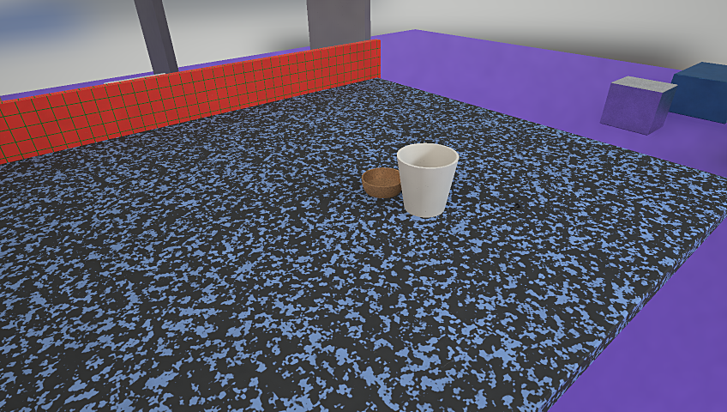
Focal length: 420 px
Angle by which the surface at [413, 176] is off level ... 81°
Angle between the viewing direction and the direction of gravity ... 59°
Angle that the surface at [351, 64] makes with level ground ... 90°
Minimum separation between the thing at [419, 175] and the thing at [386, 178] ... 0.5 inches
